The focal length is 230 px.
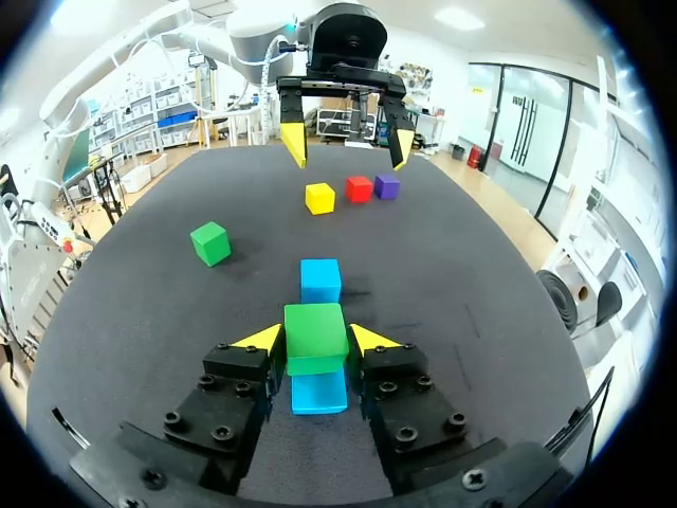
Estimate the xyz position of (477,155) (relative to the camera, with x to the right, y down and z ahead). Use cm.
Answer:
(303.2, -180.3, 339.1)

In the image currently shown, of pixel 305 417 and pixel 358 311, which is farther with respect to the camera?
pixel 358 311

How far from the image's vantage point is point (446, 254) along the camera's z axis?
0.809ft

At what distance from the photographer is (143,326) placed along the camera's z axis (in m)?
0.14

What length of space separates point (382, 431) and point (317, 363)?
51 millimetres

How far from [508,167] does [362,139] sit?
2848 millimetres

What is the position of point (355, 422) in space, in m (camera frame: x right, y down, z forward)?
(0.020, 0.114, 0.110)

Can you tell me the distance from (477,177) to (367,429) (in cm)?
417.1

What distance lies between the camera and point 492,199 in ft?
7.95

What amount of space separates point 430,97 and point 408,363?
5.03 meters

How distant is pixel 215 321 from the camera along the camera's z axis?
162 mm

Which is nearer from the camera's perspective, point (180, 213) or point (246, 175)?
point (180, 213)

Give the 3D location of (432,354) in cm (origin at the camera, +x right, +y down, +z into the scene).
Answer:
(8.6, 8.6, 14.9)

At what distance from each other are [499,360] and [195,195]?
1.513 feet

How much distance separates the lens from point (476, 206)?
364 millimetres

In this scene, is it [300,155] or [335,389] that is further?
[300,155]

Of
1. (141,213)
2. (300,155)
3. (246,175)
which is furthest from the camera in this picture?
(246,175)

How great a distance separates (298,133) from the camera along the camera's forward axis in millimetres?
170

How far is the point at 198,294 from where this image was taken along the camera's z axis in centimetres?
18.0

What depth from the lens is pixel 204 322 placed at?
15.9 cm

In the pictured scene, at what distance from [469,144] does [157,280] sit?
207.47 inches

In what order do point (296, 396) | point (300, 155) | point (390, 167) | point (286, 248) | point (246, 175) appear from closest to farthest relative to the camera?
point (296, 396)
point (300, 155)
point (286, 248)
point (246, 175)
point (390, 167)

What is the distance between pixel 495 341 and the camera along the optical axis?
150 millimetres
